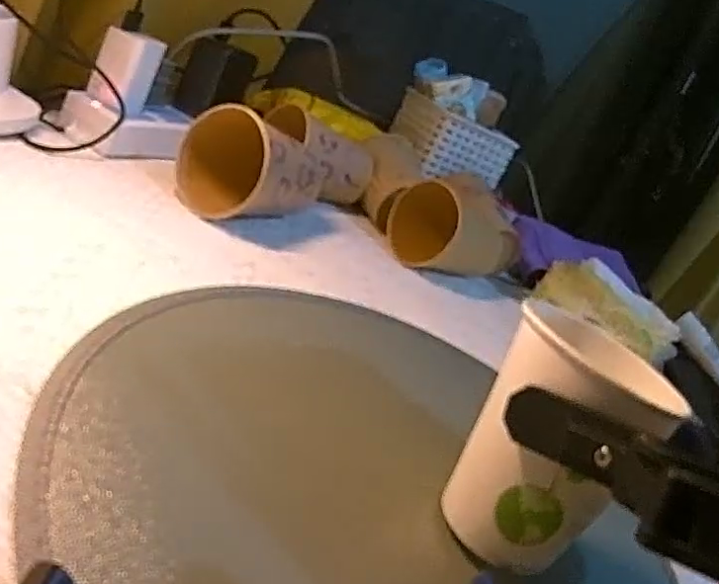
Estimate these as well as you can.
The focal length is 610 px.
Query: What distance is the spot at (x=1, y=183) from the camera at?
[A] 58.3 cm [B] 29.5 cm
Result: [B]
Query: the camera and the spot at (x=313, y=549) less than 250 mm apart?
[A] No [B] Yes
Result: [B]
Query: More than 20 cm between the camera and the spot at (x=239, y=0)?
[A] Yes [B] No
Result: [A]
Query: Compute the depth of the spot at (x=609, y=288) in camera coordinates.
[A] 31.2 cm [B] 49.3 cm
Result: [B]
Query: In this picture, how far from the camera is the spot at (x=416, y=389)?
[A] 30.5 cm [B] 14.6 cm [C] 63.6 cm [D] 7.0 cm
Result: [A]
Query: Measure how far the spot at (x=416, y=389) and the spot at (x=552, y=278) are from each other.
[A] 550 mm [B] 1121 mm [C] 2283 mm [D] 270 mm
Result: [D]
